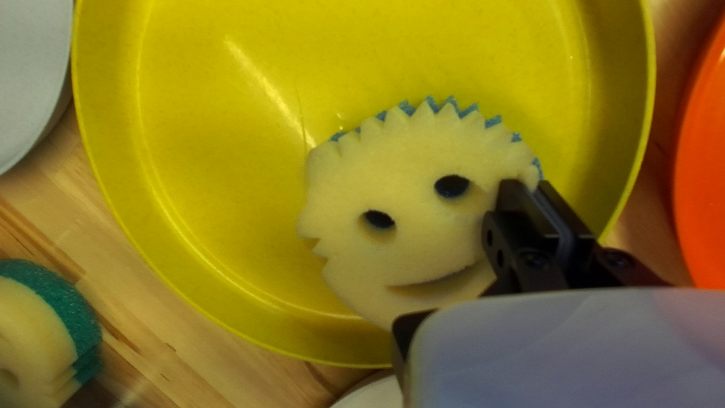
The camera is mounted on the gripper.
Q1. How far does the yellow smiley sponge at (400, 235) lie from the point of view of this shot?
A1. 0.166 m

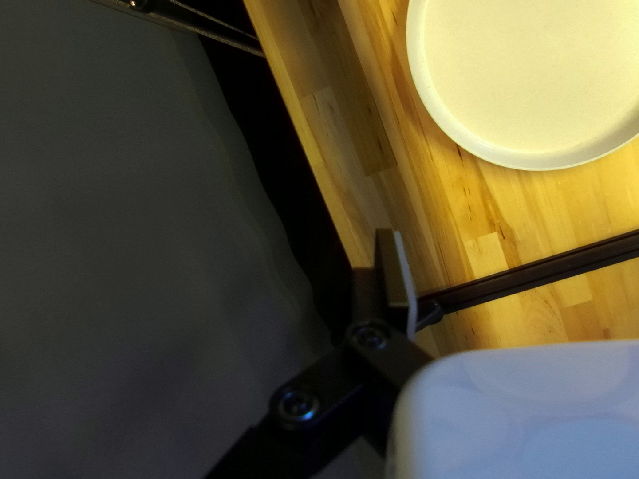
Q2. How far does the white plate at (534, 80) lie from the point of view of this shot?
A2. 0.430 m

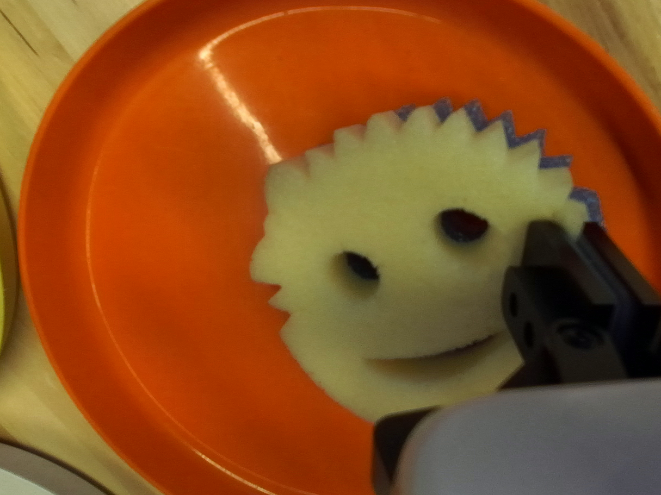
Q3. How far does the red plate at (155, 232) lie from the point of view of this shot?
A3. 0.237 m

